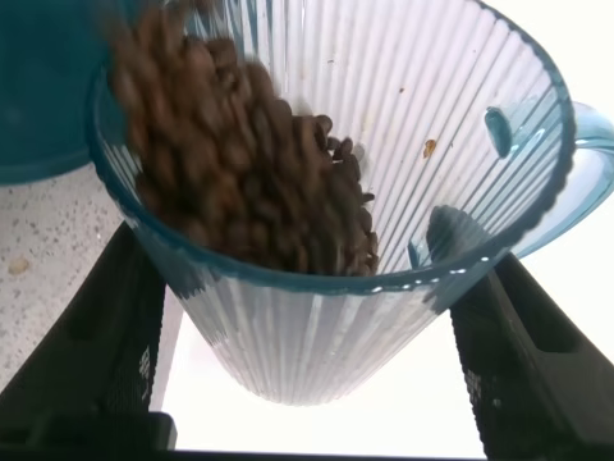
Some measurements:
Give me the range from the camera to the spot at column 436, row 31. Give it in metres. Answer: 0.110
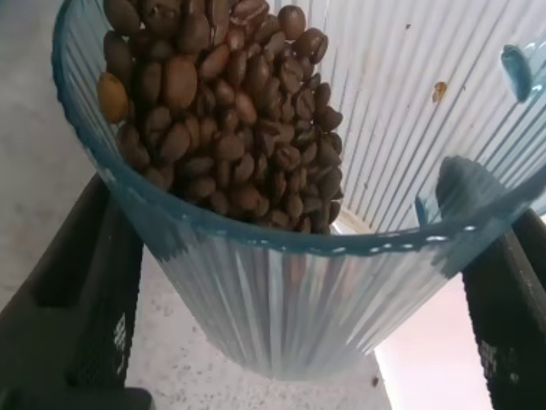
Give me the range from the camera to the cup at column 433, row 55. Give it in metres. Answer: 0.122
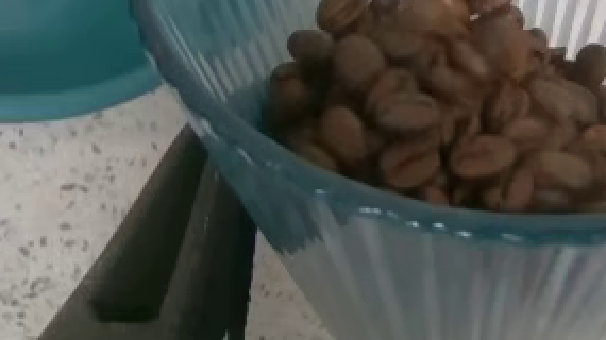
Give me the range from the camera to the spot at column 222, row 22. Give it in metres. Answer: 0.106
